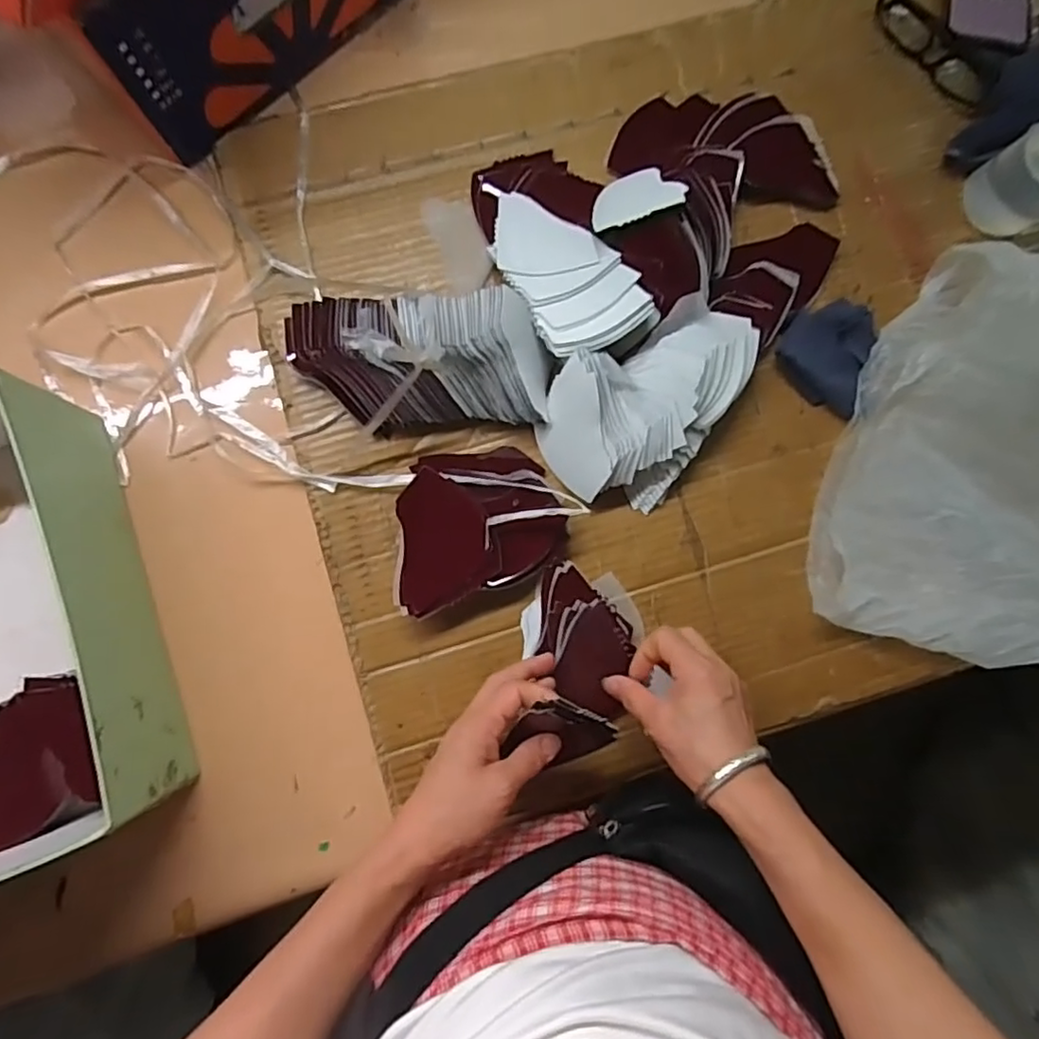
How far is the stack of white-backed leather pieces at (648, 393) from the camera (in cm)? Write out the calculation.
Edge pixels: (703, 301), (565, 487)
Actual size ≈ 18.1 cm
Apparent size = √((703 − 565)² + (487 − 301)²) = 232 px
Focal length ≈ 620 px
Distance from the camera = focal length × actual size ÷ apparent size = 620 × 18.1 ÷ 232 = 48.4 cm
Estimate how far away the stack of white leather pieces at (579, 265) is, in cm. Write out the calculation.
Edge pixels: (488, 184), (591, 351)
Actual size ≈ 15.6 cm
Apparent size = √((591 − 488)² + (351 − 184)²) = 196 px
Distance from the camera = focal length × actual size ÷ apparent size = 620 × 15.6 ÷ 196 = 49.3 cm
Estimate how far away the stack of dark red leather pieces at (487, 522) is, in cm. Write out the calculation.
Edge pixels: (395, 513), (579, 513)
Actual size ≈ 14.1 cm
Apparent size = 579 − 395 = 184 px
Distance from the camera = focal length × actual size ÷ apparent size = 620 × 14.1 ÷ 184 = 47.5 cm
